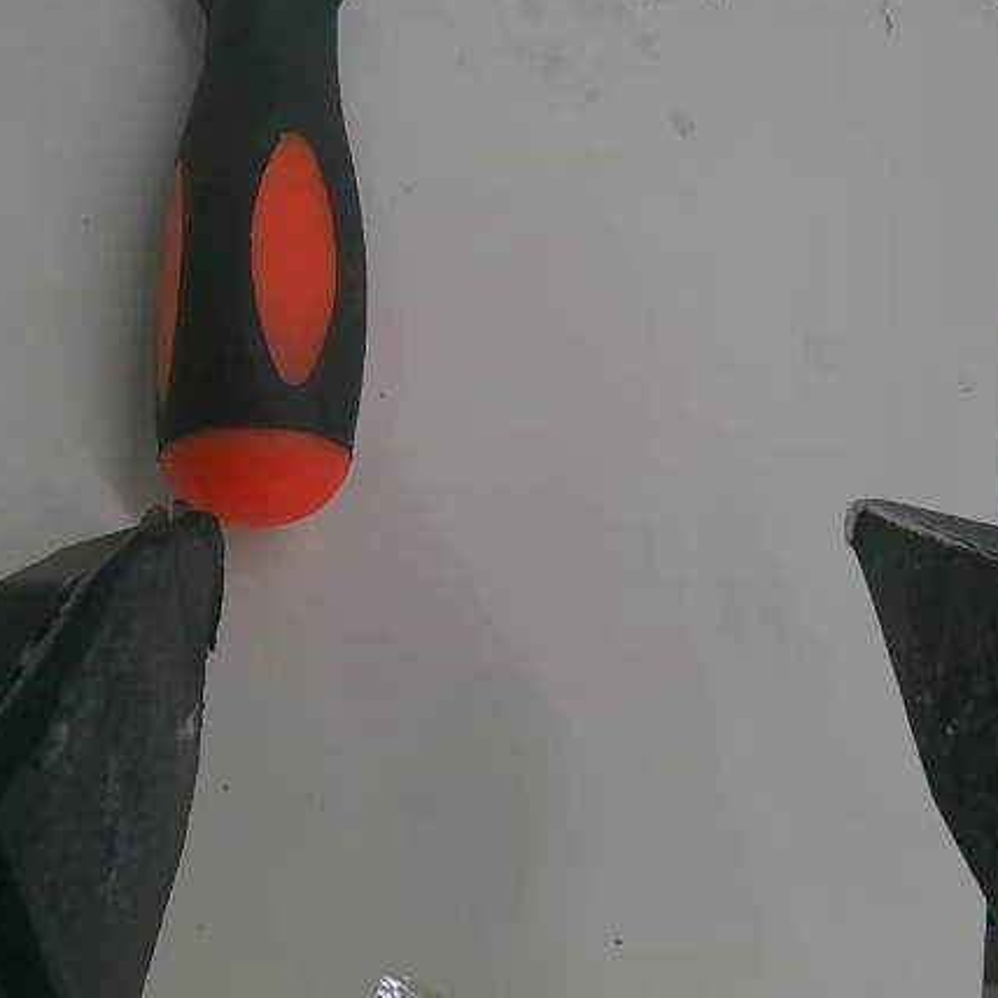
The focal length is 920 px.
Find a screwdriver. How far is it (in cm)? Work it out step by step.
Pixel: (264, 229)
Endpoints: (169, 201), (357, 201)
Size in the image = 357 − 169 = 188 px
True size ≈ 2.6 cm
Depth = focal length × true size ÷ size in the image = 920 × 2.6 ÷ 188 = 12.7 cm
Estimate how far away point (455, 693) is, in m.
0.14
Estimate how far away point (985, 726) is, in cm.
7.6
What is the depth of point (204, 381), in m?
0.12
